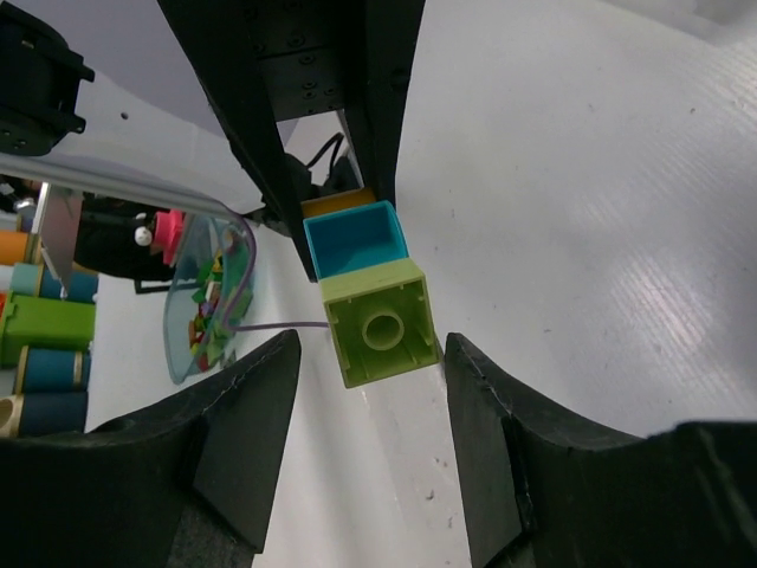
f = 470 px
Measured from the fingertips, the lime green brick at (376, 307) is 0.6 in away.
